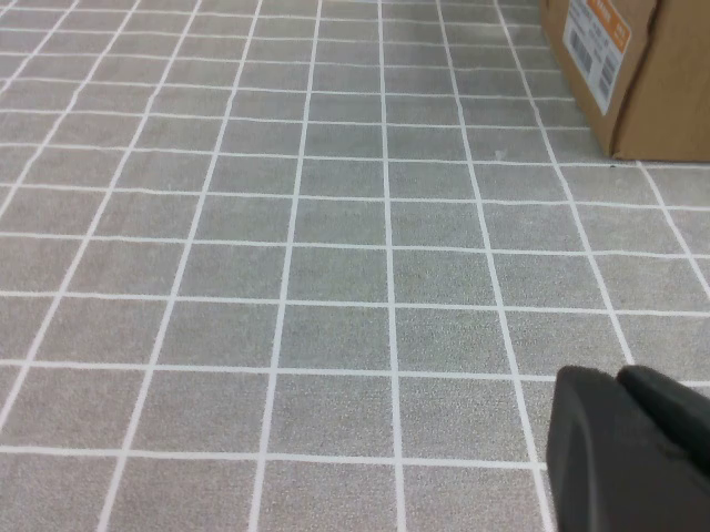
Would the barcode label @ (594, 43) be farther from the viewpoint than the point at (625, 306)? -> yep
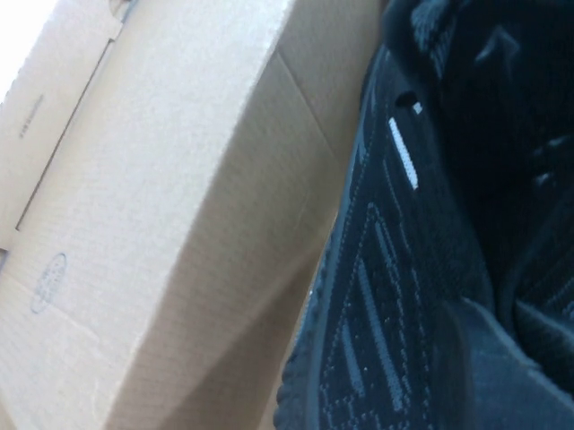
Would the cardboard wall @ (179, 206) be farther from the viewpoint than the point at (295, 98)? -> nope
